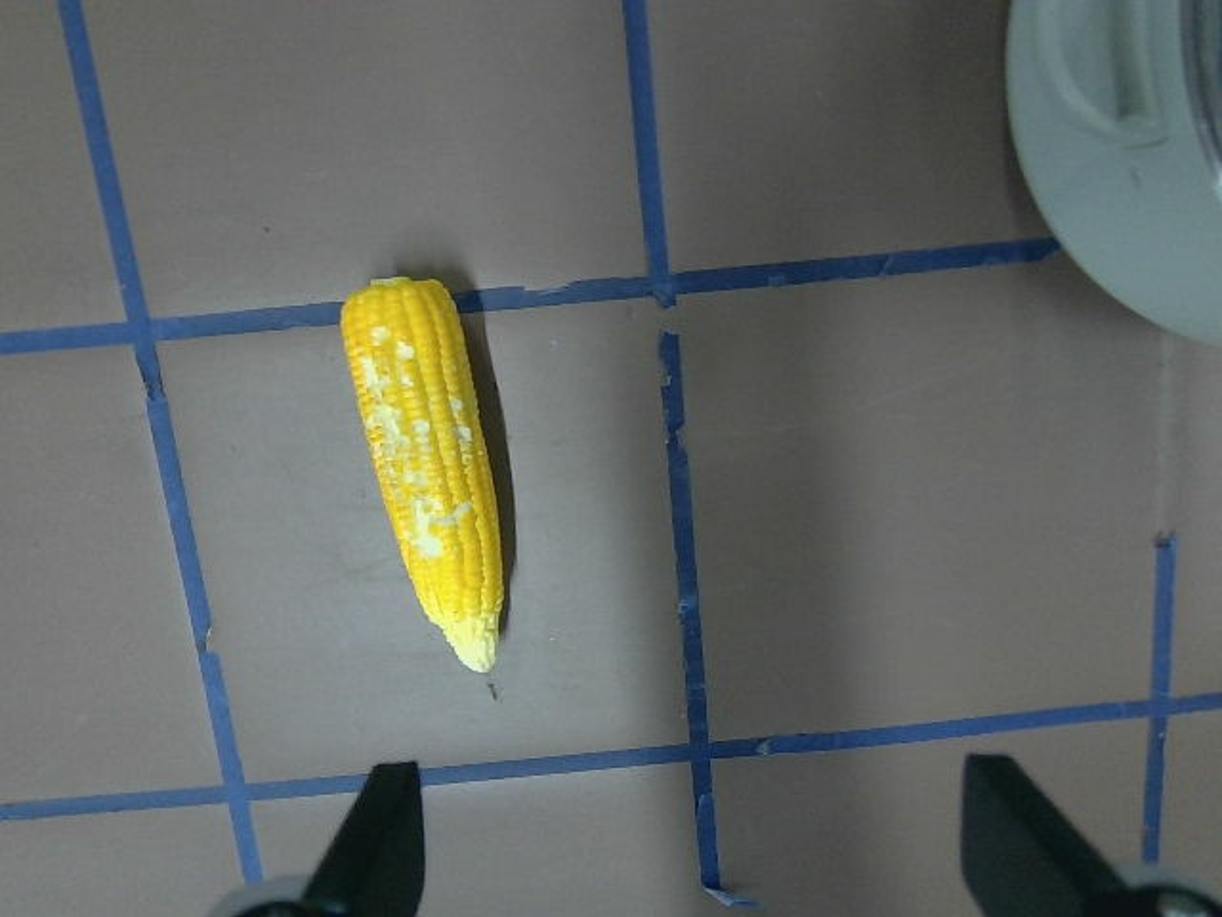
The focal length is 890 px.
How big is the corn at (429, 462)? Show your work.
Actual size ≈ 18.1 cm
Endpoints: (391, 282), (474, 668)
Size in the image = √((474 − 391)² + (668 − 282)²) = 395 px
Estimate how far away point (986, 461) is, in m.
0.43
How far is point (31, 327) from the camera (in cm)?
40.5
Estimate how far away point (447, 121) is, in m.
0.39
